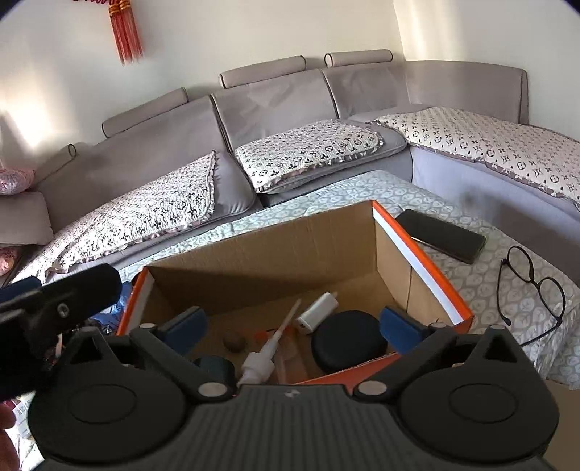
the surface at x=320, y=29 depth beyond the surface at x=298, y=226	0.896 m.
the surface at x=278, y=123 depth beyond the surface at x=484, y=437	1.258 m.
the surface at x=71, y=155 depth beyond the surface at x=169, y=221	0.249 m.
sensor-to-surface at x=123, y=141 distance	1.058 m.
